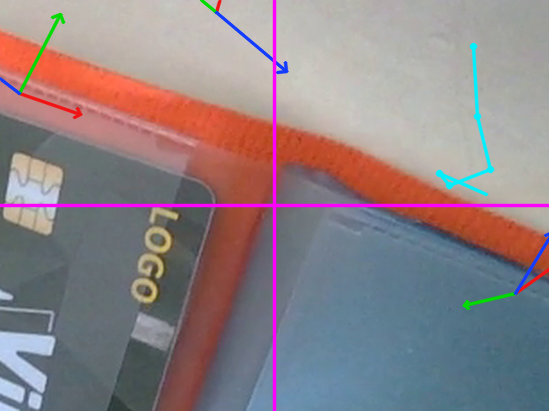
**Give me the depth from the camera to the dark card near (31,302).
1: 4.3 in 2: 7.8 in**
1

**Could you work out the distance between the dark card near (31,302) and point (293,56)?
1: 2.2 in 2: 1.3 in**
1

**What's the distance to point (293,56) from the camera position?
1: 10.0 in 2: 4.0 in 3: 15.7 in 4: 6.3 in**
2

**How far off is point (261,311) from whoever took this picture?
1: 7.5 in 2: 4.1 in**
2

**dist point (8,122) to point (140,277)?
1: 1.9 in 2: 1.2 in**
2

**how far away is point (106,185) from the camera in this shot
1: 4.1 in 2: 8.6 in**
1

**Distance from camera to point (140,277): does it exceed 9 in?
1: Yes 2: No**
2

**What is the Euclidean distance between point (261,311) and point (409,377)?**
0.9 in

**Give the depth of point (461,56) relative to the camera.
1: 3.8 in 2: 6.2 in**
1

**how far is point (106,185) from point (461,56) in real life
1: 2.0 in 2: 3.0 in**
1

